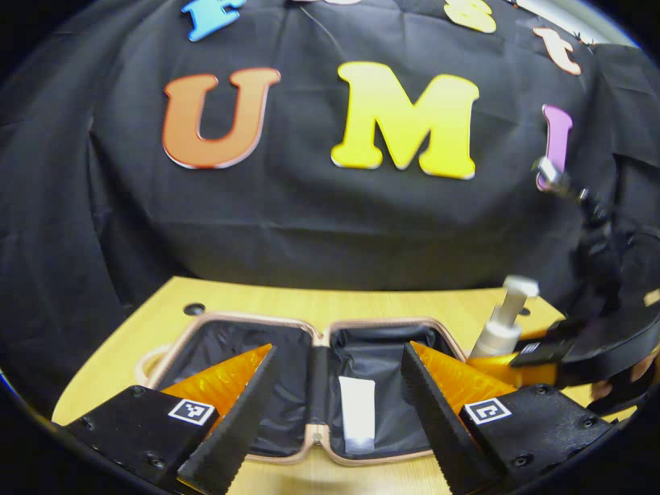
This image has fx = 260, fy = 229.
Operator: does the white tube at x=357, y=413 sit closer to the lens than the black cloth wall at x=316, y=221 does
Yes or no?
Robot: Yes
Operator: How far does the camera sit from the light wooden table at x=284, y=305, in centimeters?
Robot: 57.3 centimeters
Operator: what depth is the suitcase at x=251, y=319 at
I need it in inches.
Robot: 16.9 inches
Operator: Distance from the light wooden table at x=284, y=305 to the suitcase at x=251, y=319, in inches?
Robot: 5.8 inches
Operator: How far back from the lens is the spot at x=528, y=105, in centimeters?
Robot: 44.9 centimeters
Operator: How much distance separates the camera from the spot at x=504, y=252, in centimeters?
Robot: 61.1 centimeters
